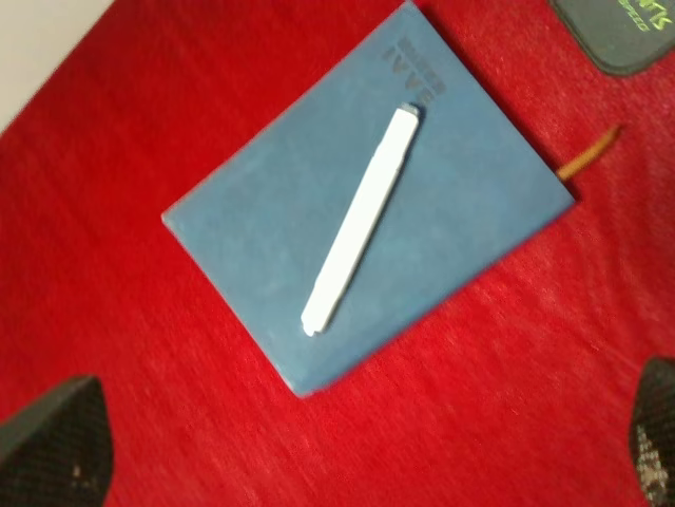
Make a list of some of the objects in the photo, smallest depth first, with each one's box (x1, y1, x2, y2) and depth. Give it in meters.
1. black mouse pad: [552, 0, 675, 75], 0.375 m
2. blue notebook: [162, 2, 573, 395], 0.385 m

